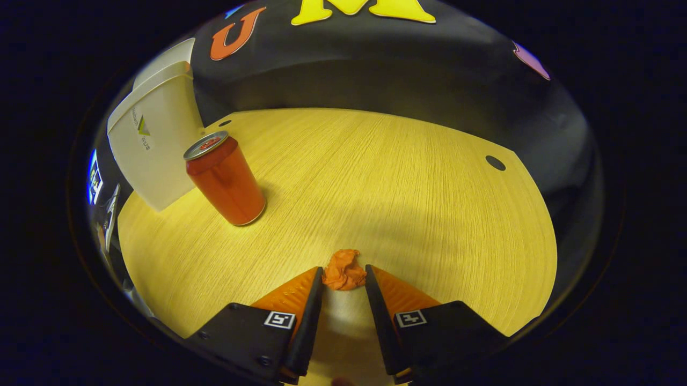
Length of the straight line joining the can located at (x=225, y=179) and the spot at pixel (x=246, y=222) in cm? Roughly is fine.
~7 centimeters.
camera to the can located at (x=225, y=179) distance pls
(in cm) Roughly is fine.
~13 centimeters.
Tell me the distance between the camera and the spot at pixel (x=397, y=307). (in cm) Roughly is fine.
~8 centimeters.
